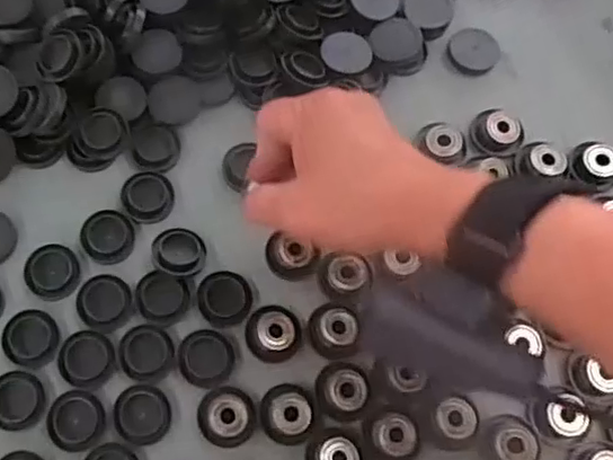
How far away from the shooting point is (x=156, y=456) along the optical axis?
14.31 inches

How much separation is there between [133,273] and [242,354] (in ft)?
0.261

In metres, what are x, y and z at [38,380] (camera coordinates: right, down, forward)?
(-0.149, 0.084, 0.362)

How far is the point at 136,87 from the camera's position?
0.431m

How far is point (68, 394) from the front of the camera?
36.0 centimetres

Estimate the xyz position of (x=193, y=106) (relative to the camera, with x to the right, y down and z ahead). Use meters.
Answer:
(-0.073, -0.079, 0.430)

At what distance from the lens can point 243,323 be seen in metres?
0.393

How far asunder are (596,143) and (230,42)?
238 mm

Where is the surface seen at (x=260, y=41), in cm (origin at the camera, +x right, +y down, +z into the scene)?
(-3.0, -12.1, 43.8)

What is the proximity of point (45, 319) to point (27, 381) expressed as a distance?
3.6 centimetres

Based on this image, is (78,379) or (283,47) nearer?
(78,379)

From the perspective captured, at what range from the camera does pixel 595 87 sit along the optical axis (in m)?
0.488

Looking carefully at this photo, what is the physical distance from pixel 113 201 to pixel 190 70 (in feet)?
0.326

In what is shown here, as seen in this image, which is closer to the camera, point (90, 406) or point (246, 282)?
point (90, 406)

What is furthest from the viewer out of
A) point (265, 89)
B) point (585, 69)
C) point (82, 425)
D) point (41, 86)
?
point (585, 69)

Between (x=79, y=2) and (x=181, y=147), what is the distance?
0.379ft

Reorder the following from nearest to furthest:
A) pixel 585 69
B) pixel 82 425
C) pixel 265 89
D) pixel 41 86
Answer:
pixel 82 425 → pixel 41 86 → pixel 265 89 → pixel 585 69

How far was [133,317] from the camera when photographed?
1.259ft

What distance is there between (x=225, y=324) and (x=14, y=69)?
20.3 cm

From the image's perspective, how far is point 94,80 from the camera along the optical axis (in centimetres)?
41.5

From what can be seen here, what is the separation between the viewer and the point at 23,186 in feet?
1.316

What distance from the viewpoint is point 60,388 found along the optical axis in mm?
364

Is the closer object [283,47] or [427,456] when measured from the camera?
[427,456]
